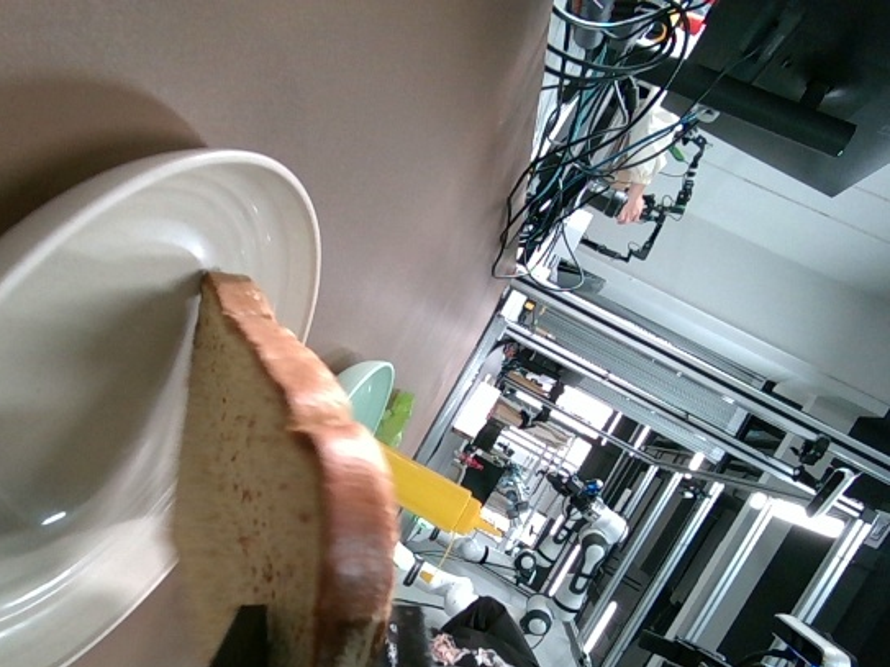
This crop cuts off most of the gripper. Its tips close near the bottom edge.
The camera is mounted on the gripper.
> In the gripper's own frame, where vertically is the bread slice compared with the gripper's line of pointing? No need to be exact. Reply in plain English.
Looks like 4 centimetres up.
> The gripper needs to line up with the bread slice; what side-to-side move does that take? No need to be exact. Reply in plain English.
Something like 1 centimetre left.
> depth from camera for the bread slice
No need to be exact. Reply in plain English.
Estimated at 14 centimetres.
